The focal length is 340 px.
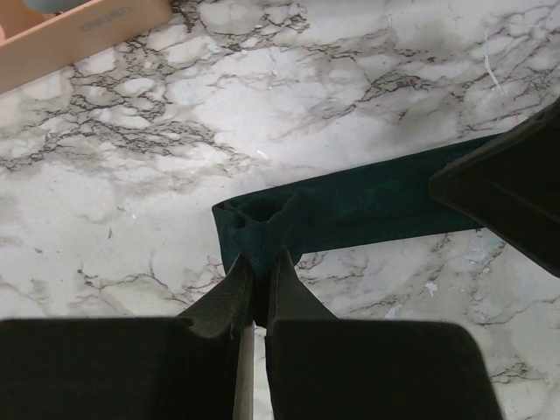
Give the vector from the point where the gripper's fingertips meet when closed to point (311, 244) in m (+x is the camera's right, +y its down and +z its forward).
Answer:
(0.025, 0.000, 0.066)

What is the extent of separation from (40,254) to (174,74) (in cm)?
15.7

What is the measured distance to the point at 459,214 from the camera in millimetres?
205

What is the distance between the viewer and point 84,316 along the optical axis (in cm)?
24.2

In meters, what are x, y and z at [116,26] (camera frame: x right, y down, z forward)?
(-0.099, -0.112, 0.202)

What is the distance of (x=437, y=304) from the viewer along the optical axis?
22.1 cm

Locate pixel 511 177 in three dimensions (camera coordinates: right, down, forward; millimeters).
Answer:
(95, -15, 142)

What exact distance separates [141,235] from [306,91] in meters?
0.145

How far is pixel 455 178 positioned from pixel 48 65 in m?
0.251

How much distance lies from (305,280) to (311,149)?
8.5 cm

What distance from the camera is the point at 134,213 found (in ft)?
0.759

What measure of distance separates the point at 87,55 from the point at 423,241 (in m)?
0.248

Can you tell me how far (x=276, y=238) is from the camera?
143 millimetres

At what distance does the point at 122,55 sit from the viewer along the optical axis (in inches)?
8.69

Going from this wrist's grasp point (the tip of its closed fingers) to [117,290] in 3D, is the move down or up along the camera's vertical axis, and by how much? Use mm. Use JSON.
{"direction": "down", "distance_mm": 35}

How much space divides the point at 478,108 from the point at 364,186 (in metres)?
0.085

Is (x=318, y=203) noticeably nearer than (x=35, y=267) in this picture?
Yes

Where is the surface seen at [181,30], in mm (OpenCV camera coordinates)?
(-64, -117, 216)

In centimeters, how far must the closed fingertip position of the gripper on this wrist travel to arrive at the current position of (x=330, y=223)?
7.2

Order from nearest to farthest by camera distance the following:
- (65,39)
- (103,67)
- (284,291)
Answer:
(284,291), (65,39), (103,67)

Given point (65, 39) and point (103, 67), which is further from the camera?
point (103, 67)

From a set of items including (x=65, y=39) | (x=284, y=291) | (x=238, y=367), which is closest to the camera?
(x=238, y=367)

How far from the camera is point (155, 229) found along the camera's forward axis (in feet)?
0.759

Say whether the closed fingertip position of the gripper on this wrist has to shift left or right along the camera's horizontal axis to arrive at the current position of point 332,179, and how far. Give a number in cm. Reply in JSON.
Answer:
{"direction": "right", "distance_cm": 3.7}

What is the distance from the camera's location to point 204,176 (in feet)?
0.736

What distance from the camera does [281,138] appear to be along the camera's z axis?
0.715ft
